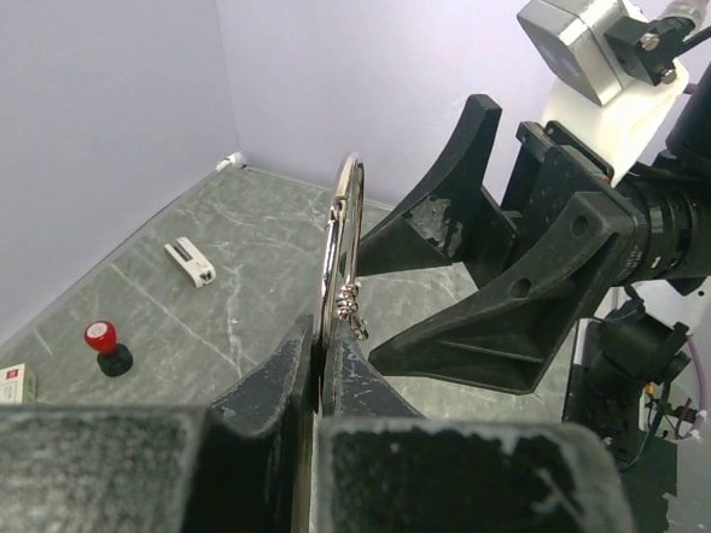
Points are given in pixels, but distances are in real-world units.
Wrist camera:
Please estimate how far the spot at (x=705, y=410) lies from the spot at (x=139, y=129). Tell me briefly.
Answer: Around 901mm.
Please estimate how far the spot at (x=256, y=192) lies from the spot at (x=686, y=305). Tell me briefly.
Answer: Around 701mm.
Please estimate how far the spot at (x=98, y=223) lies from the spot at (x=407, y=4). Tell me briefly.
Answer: Around 586mm.
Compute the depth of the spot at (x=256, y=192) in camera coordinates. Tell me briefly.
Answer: Looks like 906mm.
